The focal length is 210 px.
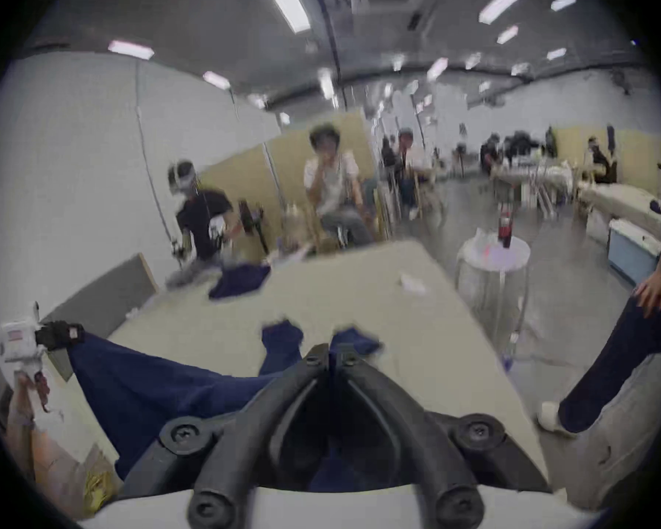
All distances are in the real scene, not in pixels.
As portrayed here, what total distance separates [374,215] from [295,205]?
939mm

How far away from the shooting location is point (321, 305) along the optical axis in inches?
27.65

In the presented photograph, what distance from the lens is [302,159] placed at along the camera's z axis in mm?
1832

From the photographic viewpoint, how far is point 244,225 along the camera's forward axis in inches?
74.99

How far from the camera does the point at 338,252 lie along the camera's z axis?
63.49 inches

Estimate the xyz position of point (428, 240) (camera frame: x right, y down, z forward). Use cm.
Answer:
(107.8, -25.7, 213.8)

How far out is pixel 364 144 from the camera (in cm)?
161.8

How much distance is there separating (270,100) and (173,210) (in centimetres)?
593.1

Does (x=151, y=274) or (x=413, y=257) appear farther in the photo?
(x=151, y=274)

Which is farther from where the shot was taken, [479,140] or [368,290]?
[479,140]

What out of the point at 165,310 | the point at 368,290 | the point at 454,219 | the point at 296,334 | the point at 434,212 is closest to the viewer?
the point at 296,334

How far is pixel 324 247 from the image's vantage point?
1.629 metres

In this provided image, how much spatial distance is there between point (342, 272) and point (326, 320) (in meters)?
0.313

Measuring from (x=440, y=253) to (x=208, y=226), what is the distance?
6.607 ft

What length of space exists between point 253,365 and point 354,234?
3.496ft

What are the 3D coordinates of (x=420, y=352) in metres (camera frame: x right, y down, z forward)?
(0.205, 0.200, 0.421)

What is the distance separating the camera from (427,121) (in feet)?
18.009

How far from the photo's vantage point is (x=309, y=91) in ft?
16.746

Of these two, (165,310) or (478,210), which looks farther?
(478,210)

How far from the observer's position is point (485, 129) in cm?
507.5

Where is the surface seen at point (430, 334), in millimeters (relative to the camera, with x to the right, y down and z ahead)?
(244, 173, 458)

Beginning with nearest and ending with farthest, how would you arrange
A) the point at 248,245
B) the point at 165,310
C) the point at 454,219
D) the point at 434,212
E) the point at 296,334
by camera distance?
the point at 296,334 < the point at 165,310 < the point at 248,245 < the point at 454,219 < the point at 434,212

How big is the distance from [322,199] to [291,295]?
3.497 ft
